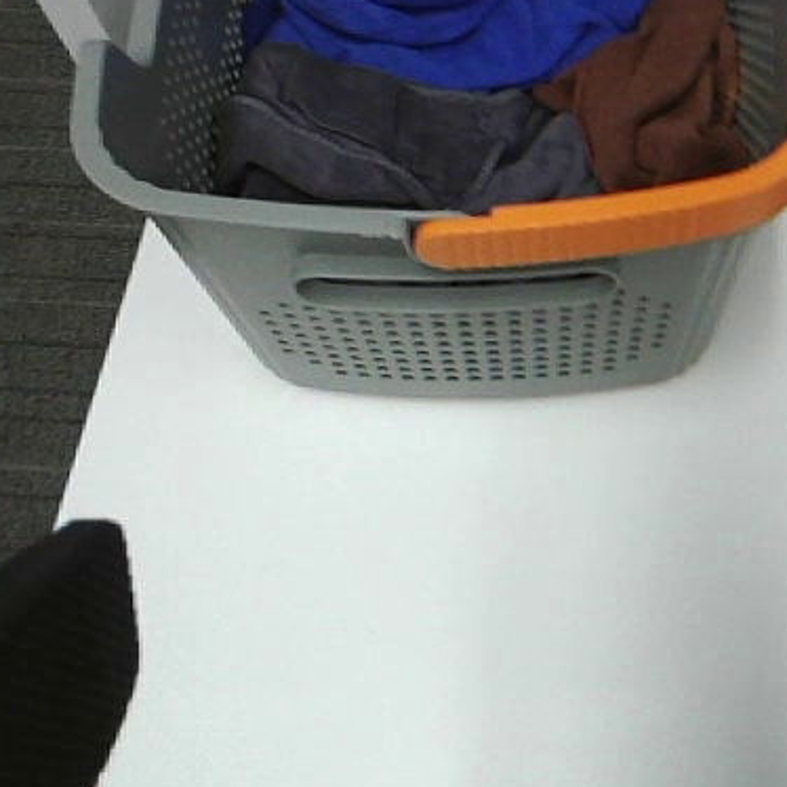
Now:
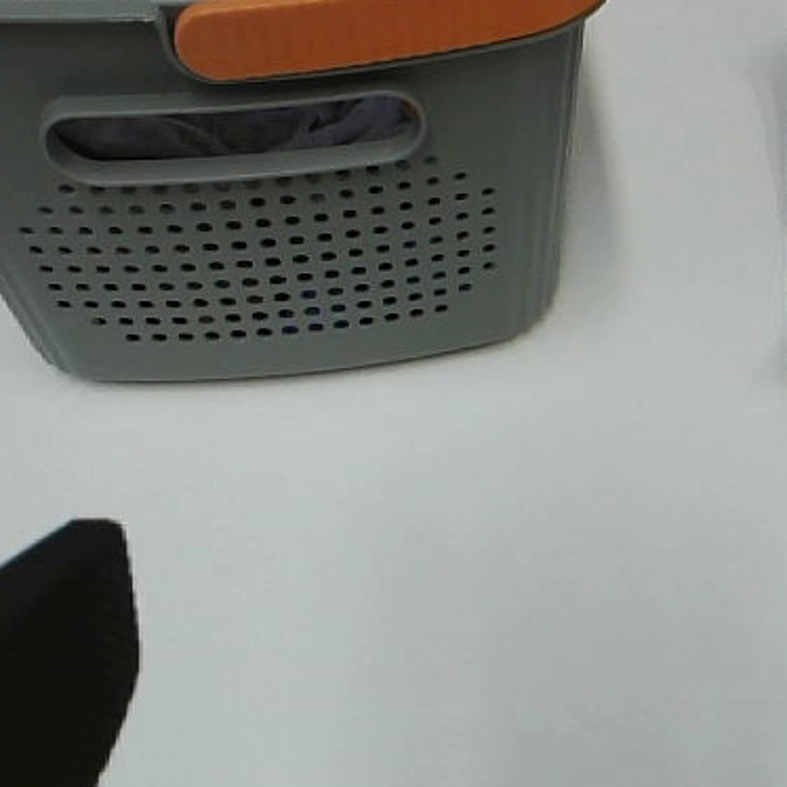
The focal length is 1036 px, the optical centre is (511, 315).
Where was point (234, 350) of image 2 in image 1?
[424, 384]
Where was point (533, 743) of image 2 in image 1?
[655, 767]
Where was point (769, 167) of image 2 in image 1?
out of view
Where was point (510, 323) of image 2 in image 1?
[668, 372]
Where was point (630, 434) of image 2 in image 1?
[765, 489]
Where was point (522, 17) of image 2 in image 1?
[722, 226]
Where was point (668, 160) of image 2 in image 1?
out of view
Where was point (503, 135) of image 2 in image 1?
[687, 278]
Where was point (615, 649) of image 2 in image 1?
[730, 694]
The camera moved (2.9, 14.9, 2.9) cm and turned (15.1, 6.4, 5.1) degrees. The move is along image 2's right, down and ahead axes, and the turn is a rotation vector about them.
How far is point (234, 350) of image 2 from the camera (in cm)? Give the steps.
In image 1: (424, 384)
Lens distortion: small
Corrected for the turn = (424, 384) rotated by (-15.1, -6.4, -5.1) degrees = (317, 687)
Disparity in y = 687 - 350 = 337 px
Pixels from centre = 687 - 315 = 372 px
Depth = (focal length * move down - pixels from centre * move ahead) / disparity = (1036 * 14.9 - 372 * 2.9) / 337 = (15436.4 - 1078.8) / 337 = 14357.6 / 337 = 42.6 cm
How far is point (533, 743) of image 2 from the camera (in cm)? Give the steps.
In image 1: (655, 767)
Lens distortion: small
Corrected for the turn = (655, 767) rotated by (-15.1, -6.4, -5.1) degrees = (611, 1122)
Disparity in y = 1122 - 743 = 379 px
Pixels from centre = 1122 - 315 = 807 px
Depth = (focal length * move down - pixels from centre * move ahead) / disparity = (1036 * 14.9 - 807 * 2.9) / 379 = (15436.4 - 2340.3) / 379 = 13096.1 / 379 = 34.6 cm
